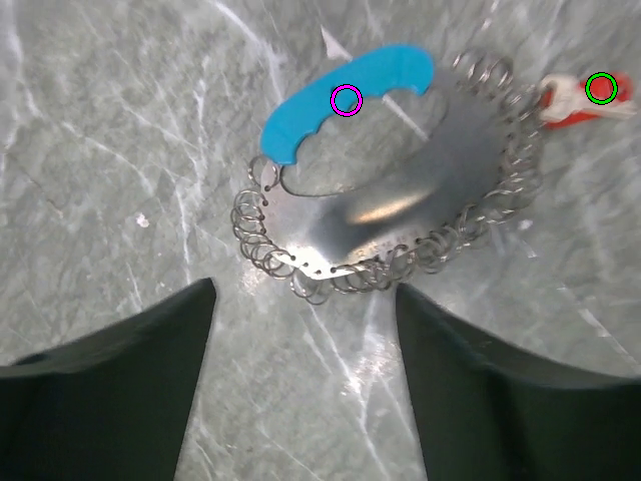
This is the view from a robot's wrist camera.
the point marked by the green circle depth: 0.22 m
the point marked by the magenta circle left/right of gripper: right
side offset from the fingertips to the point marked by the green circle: right: 0.17 m
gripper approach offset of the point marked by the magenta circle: 0.14 m
